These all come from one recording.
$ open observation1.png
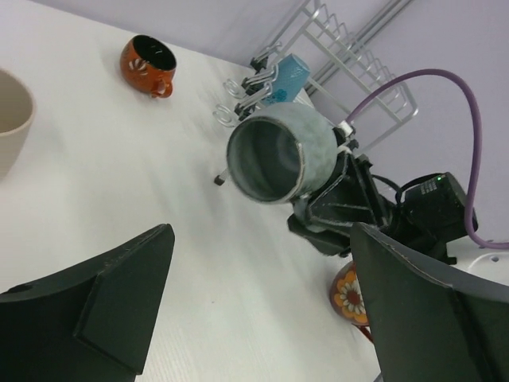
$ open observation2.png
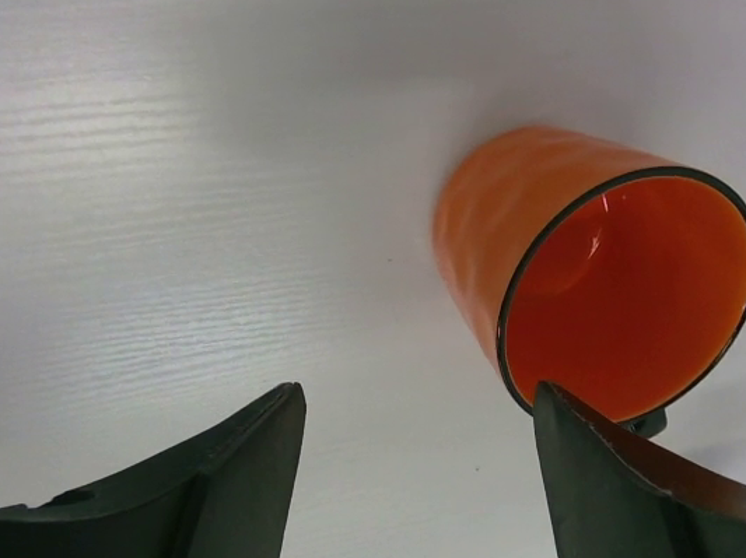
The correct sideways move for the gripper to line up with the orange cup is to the right.
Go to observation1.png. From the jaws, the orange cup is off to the left as seen in the photo.
